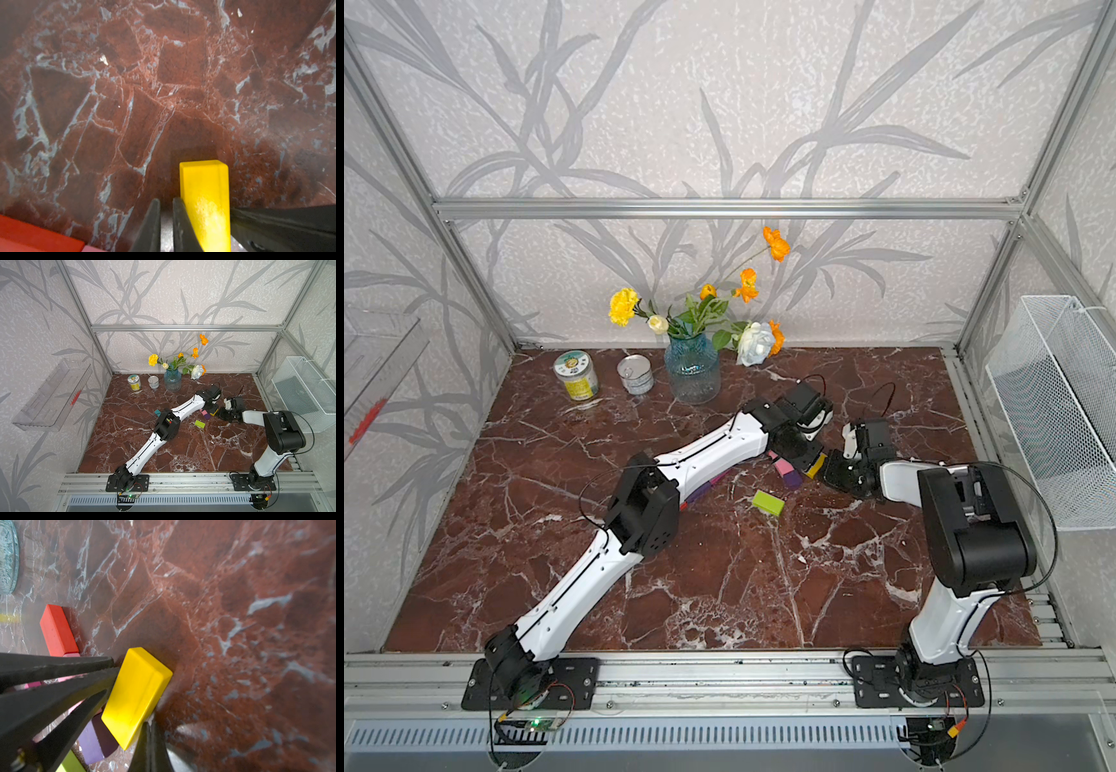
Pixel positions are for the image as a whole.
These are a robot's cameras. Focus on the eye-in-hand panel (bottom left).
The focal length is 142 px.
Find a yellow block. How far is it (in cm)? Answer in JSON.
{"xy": [138, 695], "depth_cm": 8.7}
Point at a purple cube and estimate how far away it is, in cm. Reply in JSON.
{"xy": [95, 738], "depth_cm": 11.4}
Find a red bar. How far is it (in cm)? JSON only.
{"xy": [58, 631], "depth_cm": 14.1}
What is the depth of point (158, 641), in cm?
9.3
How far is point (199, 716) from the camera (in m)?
0.080
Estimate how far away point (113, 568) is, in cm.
11.3
